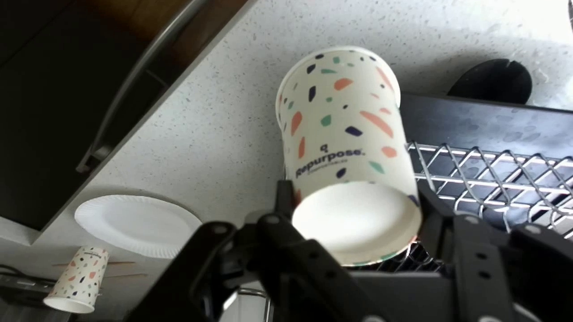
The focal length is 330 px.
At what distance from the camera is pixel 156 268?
75.7 cm

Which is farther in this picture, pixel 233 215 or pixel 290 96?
pixel 233 215

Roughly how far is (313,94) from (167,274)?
0.380 feet

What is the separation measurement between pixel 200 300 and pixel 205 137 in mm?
338

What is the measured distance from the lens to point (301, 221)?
150mm

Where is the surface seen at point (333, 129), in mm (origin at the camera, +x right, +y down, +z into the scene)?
(20, -15, 150)

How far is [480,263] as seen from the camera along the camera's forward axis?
92mm

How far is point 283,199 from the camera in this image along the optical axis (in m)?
0.14

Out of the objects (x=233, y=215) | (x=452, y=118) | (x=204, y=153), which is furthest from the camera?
(x=233, y=215)

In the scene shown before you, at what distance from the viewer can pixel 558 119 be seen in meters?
0.28

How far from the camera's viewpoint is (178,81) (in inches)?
14.06

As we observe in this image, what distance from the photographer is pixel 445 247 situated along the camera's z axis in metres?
0.13

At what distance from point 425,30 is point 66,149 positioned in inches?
47.08

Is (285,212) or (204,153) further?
(204,153)

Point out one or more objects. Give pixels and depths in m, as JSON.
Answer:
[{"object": "cup", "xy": [345, 129], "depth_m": 0.148}, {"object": "white plate", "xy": [138, 226], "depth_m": 0.603}]

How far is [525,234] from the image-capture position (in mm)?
112

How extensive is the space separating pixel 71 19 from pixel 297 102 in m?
1.38

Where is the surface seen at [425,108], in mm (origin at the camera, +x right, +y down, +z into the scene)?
(115, -45, 278)
